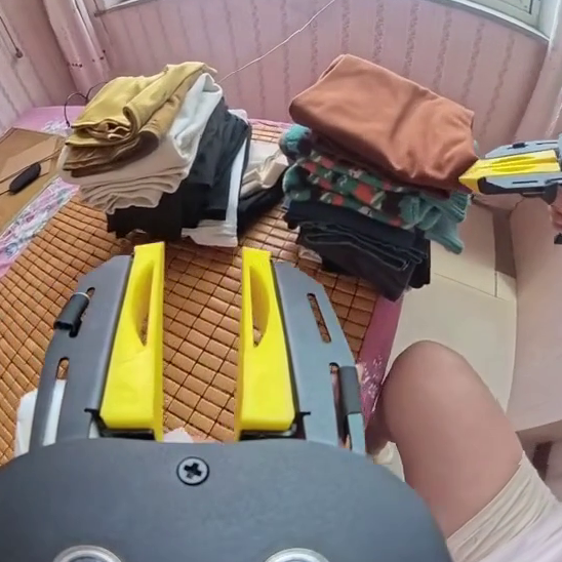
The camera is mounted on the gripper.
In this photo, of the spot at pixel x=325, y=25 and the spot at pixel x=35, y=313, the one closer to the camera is the spot at pixel x=35, y=313.
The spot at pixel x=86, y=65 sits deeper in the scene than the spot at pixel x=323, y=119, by 73cm.
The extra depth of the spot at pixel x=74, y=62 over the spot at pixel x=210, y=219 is 55cm.
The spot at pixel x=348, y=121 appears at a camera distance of 37cm.
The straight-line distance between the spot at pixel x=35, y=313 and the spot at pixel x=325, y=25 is 147cm.
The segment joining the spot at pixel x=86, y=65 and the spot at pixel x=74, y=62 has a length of 10cm.
